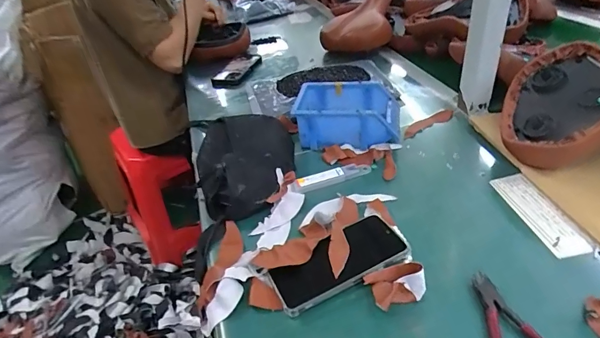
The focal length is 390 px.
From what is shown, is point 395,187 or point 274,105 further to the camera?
point 274,105

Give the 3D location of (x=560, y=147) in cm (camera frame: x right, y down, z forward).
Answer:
(34.1, -2.8, 51.0)

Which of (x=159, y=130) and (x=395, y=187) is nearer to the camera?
(x=395, y=187)

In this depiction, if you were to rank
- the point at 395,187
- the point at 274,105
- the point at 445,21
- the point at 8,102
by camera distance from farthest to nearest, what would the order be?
the point at 8,102
the point at 445,21
the point at 274,105
the point at 395,187

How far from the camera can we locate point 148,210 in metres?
1.457

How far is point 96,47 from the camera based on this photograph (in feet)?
3.460

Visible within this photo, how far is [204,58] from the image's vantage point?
116.6cm

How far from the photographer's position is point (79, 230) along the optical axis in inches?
69.16

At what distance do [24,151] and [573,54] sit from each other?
1749mm

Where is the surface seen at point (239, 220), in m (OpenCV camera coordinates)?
(-0.087, 0.075, 0.565)

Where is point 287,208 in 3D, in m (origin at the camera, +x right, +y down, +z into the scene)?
(-0.017, 0.057, 0.558)

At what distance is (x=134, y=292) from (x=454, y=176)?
1.130 meters

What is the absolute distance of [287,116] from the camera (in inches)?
30.43

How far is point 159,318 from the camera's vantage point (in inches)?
41.71

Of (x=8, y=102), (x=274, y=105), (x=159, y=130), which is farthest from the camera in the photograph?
(x=8, y=102)

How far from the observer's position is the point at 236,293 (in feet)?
1.478

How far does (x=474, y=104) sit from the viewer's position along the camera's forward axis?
28.21 inches

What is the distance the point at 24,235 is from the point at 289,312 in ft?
5.714

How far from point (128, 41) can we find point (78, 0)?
5.60 inches

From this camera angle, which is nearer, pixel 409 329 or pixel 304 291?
pixel 409 329

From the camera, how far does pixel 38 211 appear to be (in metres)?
1.674

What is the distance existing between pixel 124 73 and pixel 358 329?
3.163 feet

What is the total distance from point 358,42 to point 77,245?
1.433 m
